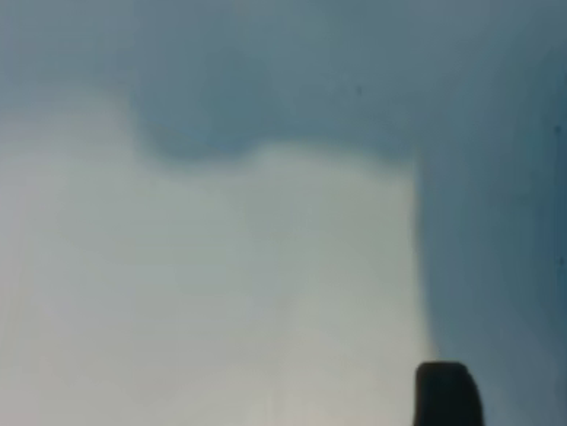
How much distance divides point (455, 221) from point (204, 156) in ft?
0.236

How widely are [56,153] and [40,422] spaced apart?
74mm

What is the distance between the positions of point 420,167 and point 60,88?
9.8cm

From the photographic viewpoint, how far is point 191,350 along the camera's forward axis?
214mm

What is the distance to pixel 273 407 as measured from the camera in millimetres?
217

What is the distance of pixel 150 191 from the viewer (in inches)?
8.07

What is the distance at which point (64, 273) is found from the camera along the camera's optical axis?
0.208 m

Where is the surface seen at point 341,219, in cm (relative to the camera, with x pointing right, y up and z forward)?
(1.6, -0.2, 20.8)

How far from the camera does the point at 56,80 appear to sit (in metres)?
0.198

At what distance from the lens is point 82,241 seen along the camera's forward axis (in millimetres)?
207

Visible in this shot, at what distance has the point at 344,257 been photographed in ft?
0.690

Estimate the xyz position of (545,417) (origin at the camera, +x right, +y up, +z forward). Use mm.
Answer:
(77, -60, 222)

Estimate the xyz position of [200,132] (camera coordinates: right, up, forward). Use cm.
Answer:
(-2.2, 2.2, 20.2)

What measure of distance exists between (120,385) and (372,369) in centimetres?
7.0

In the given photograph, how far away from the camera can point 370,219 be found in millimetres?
209

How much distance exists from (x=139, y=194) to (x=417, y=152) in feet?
0.251

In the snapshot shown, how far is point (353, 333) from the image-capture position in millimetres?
215

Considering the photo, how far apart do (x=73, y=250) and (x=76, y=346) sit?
27 millimetres
